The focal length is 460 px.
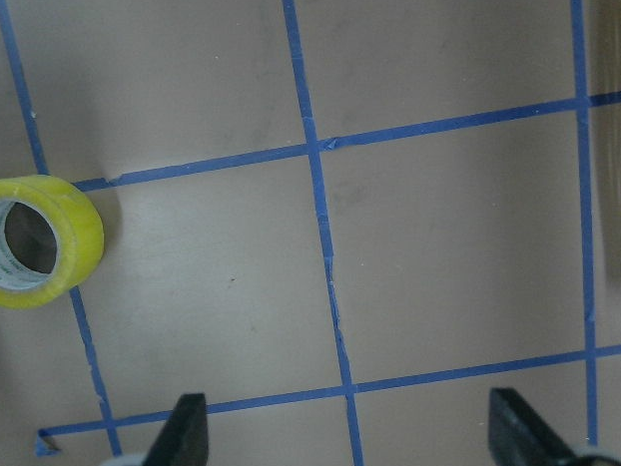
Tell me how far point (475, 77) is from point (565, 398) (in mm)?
328

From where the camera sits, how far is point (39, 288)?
39.5cm

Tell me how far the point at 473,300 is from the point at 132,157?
1.129 ft

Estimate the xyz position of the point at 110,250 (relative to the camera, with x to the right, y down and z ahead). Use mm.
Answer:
(-188, 17, 436)

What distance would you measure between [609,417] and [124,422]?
19.42 inches

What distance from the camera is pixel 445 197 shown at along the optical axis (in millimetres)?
419

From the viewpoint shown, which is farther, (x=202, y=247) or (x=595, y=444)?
(x=595, y=444)

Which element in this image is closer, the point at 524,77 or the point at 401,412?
the point at 524,77

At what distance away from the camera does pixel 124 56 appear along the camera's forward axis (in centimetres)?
39.8

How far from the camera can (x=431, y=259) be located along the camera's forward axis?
432 millimetres

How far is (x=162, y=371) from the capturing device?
1.508ft

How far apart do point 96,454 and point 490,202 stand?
1.539 feet

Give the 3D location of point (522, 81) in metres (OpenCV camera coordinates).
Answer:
(0.184, -0.132, 0.397)

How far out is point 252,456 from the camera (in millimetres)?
478

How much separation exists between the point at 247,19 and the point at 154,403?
0.376m

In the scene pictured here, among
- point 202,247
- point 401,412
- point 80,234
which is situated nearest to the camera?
point 80,234

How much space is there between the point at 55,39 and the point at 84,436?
0.385 m

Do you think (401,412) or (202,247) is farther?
(401,412)

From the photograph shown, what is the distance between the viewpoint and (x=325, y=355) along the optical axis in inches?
17.85

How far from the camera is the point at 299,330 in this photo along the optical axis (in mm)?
448

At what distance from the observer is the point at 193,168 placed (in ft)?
1.370

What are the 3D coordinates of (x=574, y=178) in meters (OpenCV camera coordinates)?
(0.238, -0.050, 0.413)

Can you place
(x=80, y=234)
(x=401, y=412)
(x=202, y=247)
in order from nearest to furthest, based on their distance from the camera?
(x=80, y=234) → (x=202, y=247) → (x=401, y=412)
